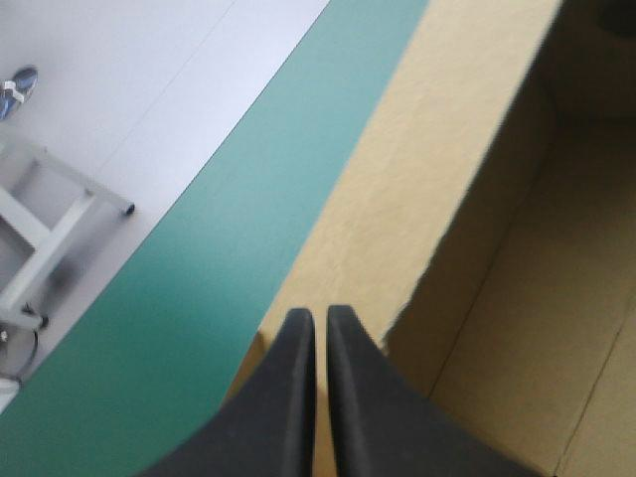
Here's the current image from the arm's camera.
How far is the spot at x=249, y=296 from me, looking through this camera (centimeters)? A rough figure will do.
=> 53 centimeters
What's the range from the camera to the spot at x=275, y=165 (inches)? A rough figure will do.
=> 24 inches
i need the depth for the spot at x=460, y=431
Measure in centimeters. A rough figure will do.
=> 7 centimeters
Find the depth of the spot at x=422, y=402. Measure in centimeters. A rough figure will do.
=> 8 centimeters
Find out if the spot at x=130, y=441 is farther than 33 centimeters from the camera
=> yes
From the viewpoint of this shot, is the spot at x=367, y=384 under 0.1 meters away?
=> yes
